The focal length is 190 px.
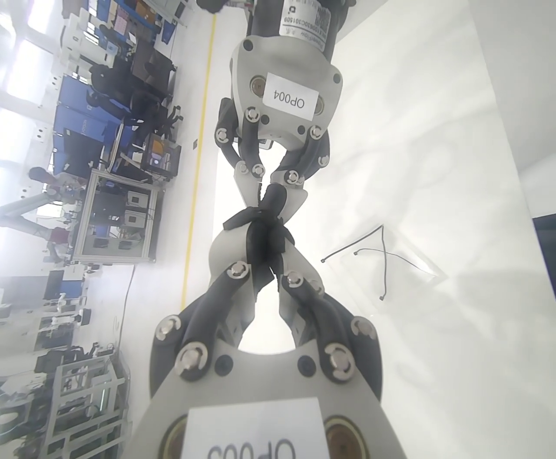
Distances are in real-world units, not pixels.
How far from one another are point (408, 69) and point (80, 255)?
11.144ft

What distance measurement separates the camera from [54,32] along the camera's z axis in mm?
3067

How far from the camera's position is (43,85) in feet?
10.015

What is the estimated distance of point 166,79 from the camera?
345.7cm

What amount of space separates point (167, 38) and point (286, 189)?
5.890 metres

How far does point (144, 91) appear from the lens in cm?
308.3

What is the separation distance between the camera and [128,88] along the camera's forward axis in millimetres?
3020

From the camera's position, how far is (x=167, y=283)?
2532 millimetres

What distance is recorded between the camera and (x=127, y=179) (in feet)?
9.102

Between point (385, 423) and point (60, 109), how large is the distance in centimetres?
465.4

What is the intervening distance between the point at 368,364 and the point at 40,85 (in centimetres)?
517.9

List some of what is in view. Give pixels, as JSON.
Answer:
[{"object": "clear tray", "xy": [417, 271]}, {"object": "zip tie", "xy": [360, 239]}]

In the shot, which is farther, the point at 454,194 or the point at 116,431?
the point at 116,431

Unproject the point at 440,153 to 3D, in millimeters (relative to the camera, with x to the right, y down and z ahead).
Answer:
(210, -91, 236)

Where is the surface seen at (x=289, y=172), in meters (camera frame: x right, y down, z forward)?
(0.017, -0.041, 0.143)

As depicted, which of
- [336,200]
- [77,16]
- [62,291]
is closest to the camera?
[336,200]

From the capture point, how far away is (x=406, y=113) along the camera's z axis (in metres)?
0.268

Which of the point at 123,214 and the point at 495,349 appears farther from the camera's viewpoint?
the point at 123,214
